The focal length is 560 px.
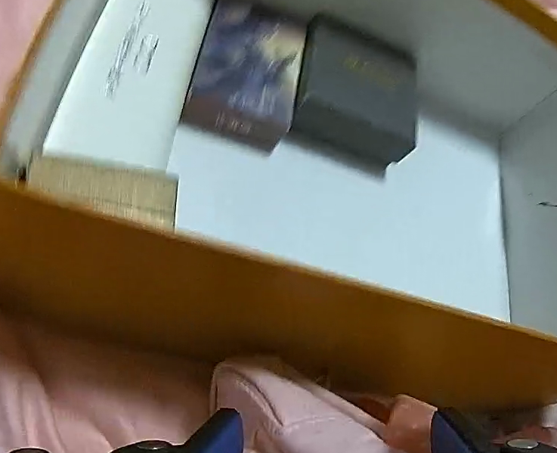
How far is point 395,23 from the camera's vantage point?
1.048ft

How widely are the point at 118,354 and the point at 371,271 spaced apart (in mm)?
148

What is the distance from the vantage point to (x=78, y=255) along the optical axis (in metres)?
0.15

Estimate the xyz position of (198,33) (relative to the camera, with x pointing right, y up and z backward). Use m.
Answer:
(-0.044, 0.104, -0.289)

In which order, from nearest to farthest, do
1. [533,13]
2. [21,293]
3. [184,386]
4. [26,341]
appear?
[21,293], [26,341], [184,386], [533,13]

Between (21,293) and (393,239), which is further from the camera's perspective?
(393,239)

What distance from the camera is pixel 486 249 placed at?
1.162 ft

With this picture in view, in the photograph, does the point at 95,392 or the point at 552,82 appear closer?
the point at 95,392

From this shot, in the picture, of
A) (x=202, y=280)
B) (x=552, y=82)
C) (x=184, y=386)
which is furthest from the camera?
(x=552, y=82)

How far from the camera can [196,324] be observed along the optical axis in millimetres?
197

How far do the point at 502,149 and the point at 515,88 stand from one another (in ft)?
0.20

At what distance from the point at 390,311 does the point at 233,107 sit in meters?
0.15

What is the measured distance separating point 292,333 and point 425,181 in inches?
7.50

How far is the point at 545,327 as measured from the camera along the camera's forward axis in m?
0.31

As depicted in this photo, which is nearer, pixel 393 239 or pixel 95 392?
pixel 95 392

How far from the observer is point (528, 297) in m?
0.33

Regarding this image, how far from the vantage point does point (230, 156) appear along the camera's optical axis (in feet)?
0.96

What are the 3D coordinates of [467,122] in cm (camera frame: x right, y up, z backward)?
(13.7, 7.8, -39.1)

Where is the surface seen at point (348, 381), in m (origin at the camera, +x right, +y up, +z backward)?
(0.031, -0.069, -0.243)

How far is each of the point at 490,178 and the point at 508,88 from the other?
67 mm

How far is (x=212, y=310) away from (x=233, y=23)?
18.6 cm

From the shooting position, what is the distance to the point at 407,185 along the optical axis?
34.3 cm

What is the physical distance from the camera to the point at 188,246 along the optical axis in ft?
0.48
